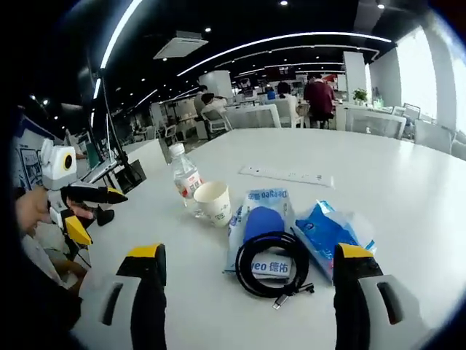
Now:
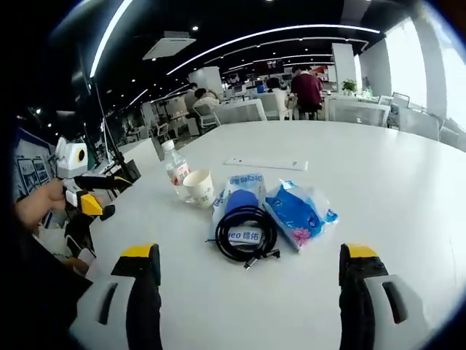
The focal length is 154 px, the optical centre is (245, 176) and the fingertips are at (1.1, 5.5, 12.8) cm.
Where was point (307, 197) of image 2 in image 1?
[346, 222]
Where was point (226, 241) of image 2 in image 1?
[249, 273]
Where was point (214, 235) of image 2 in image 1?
[234, 264]
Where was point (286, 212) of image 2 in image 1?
[321, 239]
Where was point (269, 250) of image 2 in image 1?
[301, 285]
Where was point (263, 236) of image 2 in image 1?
[293, 268]
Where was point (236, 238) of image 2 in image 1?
[261, 270]
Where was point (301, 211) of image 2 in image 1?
[338, 237]
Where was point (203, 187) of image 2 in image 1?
[219, 203]
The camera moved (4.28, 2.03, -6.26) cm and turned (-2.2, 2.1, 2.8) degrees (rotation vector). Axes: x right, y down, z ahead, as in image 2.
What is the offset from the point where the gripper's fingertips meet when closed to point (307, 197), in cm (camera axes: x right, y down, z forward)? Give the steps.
Match in image 1: (346, 222)
Lens distortion: too large to triangulate
Depth ≈ 26.1 cm
Right of the camera ≈ 11.3 cm
Down from the camera ≈ 3.7 cm
Offset = (right, down, depth) - fingertips = (11.3, 3.7, 26.1) - (1.1, 5.5, 12.8) = (10.2, -1.8, 13.3) cm
Between the fingers? no
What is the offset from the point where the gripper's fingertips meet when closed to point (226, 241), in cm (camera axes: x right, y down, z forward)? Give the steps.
Match in image 1: (249, 273)
Lens distortion: too large to triangulate
Depth ≈ 27.8 cm
Right of the camera ≈ -3.6 cm
Down from the camera ≈ 12.5 cm
Offset = (right, down, depth) - fingertips = (-3.6, 12.5, 27.8) - (1.1, 5.5, 12.8) = (-4.7, 7.0, 15.0) cm
Between the fingers? no
